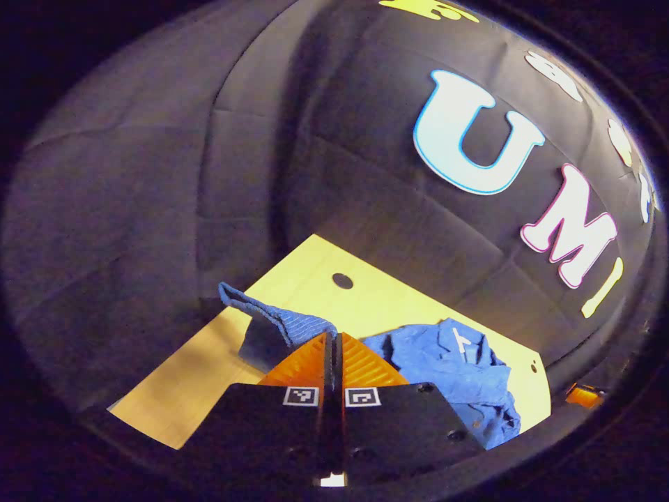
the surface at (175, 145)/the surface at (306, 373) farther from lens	The surface at (175, 145).
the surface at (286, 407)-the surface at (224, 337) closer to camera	The surface at (286, 407).
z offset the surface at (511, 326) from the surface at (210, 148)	4.4 in.
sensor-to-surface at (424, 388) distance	2.7 in.
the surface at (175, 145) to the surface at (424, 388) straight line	23.1 in.
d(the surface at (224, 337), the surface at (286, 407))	10.3 in.
